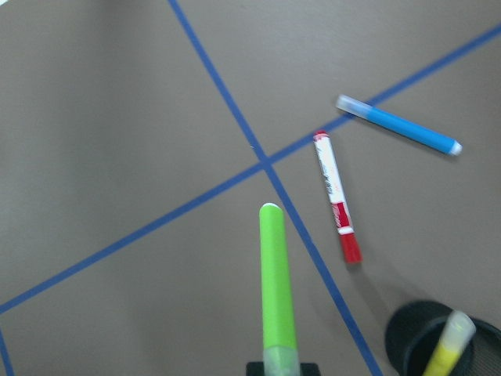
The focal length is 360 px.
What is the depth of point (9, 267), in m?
0.467
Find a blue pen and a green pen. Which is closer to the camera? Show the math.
Blue pen: at (432, 139), depth ~ 37.6 cm
Green pen: at (280, 359), depth ~ 13.3 cm
Compare the depths: 13.3 < 37.6
Answer: green pen
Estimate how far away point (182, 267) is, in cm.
42.2
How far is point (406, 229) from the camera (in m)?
0.380
